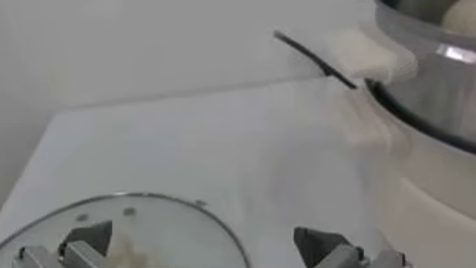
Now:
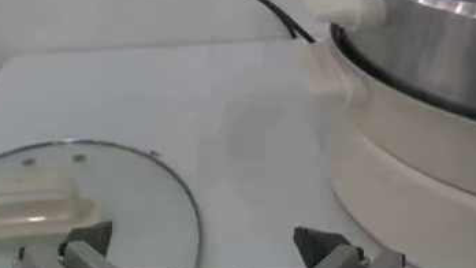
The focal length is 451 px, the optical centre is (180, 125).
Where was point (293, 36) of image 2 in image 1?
[327, 74]
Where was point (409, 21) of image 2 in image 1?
[440, 72]
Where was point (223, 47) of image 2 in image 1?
[259, 89]
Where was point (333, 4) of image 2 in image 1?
[365, 61]
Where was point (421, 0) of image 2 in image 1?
[450, 54]
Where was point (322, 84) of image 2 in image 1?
[360, 133]
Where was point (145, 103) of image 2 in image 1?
[188, 151]
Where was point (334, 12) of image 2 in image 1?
[367, 69]
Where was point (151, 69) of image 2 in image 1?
[190, 116]
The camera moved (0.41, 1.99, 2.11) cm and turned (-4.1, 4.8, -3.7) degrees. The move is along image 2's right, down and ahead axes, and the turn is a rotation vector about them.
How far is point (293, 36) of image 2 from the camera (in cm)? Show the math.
Same point in image 1: (327, 74)
Lens distortion: small
With the camera's turn undone = (327, 74) rotated by (4.1, -4.8, 3.7) degrees = (291, 51)
Disparity in y = 51 - 36 = 15 px
Pixels from centre = 51 - 125 = -74 px
Depth = (focal length * move down - pixels from centre * move ahead) / disparity = (451 * 1.99 - (-74) * 2.11) / 15 = (897.49 - (-156.14)) / 15 = 1053.63 / 15 = 70.2 cm
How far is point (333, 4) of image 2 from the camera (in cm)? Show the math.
Same point in image 1: (365, 61)
Lens distortion: small
With the camera's turn undone = (365, 61) rotated by (4.1, -4.8, 3.7) degrees = (329, 41)
Disparity in y = 41 - 4 = 37 px
Pixels from centre = 41 - 125 = -84 px
Depth = (focal length * move down - pixels from centre * move ahead) / disparity = (451 * 1.99 - (-84) * 2.11) / 37 = (897.49 - (-177.24)) / 37 = 1074.73 / 37 = 29.0 cm
